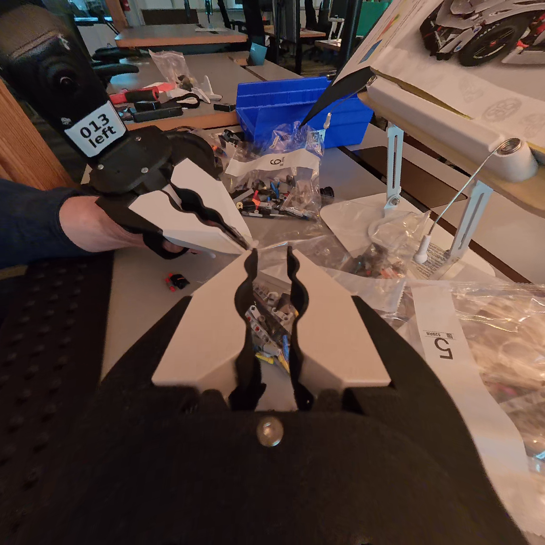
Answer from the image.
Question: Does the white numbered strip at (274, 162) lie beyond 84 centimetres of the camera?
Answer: No.

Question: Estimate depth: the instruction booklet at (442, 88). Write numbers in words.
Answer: Twenty centimetres.

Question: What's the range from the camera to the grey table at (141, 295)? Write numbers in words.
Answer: Twenty-nine centimetres.

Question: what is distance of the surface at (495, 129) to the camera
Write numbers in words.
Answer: Sixteen centimetres.

